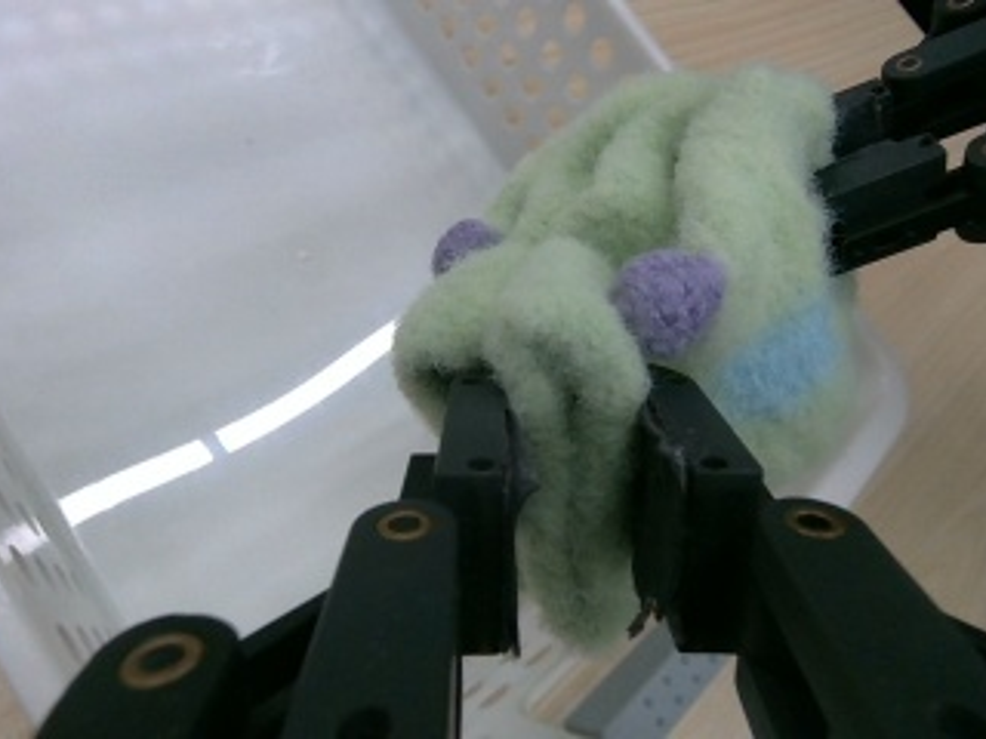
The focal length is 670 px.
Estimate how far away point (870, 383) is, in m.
0.197
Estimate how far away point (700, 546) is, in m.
0.072
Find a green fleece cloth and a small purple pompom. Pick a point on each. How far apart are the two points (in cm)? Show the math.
Green fleece cloth: at (725, 130), depth ≈ 10.7 cm
Small purple pompom: at (670, 281), depth ≈ 8.5 cm
Difference in the image plane ≈ 3.1 cm
Depth difference = 10.7 - 8.5 = 2.2 cm
Distance = sqrt(difference in the image plane^2 + depth difference^2) = sqrt(3.1^2 + 2.2^2) = 3.8 cm
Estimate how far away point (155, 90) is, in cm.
22.5
